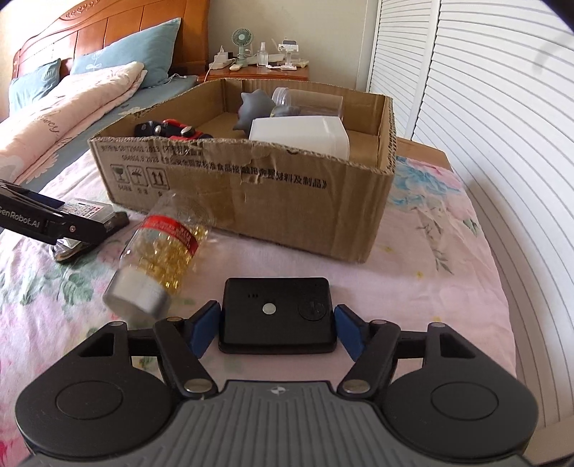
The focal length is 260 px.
Q1. Say the depth of the spot at (237, 344). A rough figure will do. Don't use digits.
A1. Thirteen centimetres

Q2. Measure how far the spot at (152, 203) and the spot at (358, 415) are from each other. A rough figure will do. Don't use digits.
A2. Twenty-two centimetres

Q3. What distance separates the spot at (204, 66) from the camera? A rough figure will do. Don't use digits.
A3. One hundred three centimetres

Q4. am i right that the spot at (95, 352) is further from camera than the spot at (152, 203)
(yes/no)
A4. No

Q5. What's the distance from my viewpoint to the spot at (253, 65)? A rough figure will do. Don't use digits.
A5. One hundred ten centimetres

